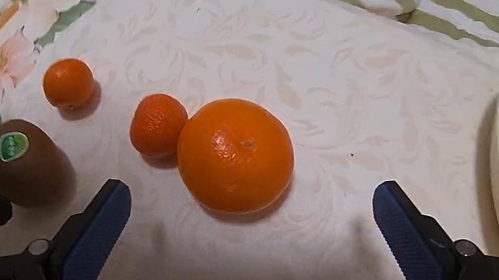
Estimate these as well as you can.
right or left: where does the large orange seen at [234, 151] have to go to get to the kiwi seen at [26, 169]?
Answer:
left
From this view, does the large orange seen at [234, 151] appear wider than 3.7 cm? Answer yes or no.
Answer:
yes
